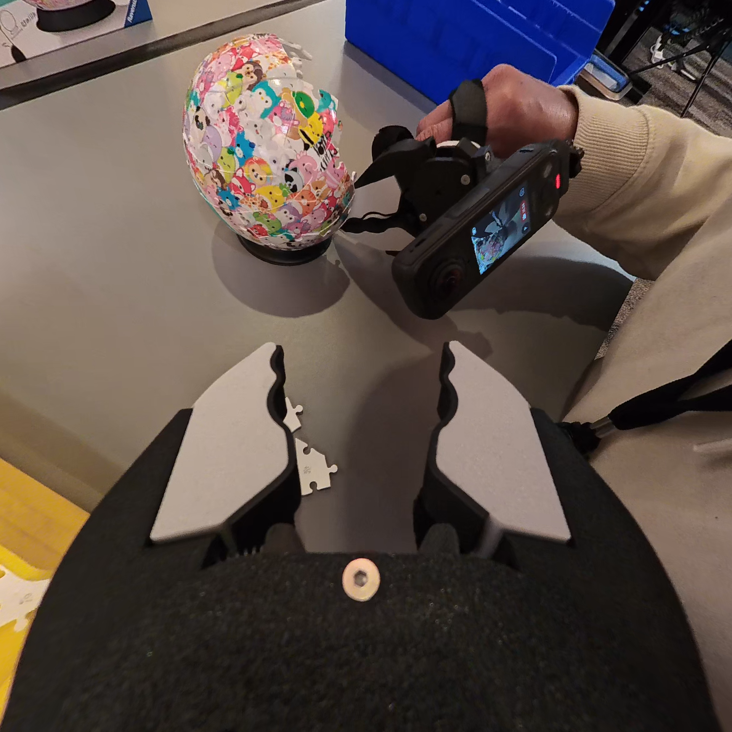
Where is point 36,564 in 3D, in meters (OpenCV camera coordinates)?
(-0.118, 0.071, 0.110)

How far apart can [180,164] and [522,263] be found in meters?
0.37

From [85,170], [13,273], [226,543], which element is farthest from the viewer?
[85,170]

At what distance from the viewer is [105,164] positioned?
0.931 ft

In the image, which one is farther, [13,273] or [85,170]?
[85,170]

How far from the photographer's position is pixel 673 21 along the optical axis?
89.71 inches

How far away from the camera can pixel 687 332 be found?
0.21m

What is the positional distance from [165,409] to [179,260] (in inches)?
5.15

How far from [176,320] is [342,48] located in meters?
0.45

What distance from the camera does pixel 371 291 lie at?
0.973ft

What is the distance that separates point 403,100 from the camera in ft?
1.33

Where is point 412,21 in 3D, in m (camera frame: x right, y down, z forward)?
(0.055, -0.404, 0.361)

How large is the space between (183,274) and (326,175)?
0.15 metres

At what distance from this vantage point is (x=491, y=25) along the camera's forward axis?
1.052 ft

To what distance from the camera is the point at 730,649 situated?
149mm

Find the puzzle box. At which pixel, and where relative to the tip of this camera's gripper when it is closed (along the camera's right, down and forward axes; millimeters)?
[75,23], offset (-297, -341, 172)

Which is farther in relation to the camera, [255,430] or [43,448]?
[43,448]

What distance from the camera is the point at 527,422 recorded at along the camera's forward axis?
0.276ft
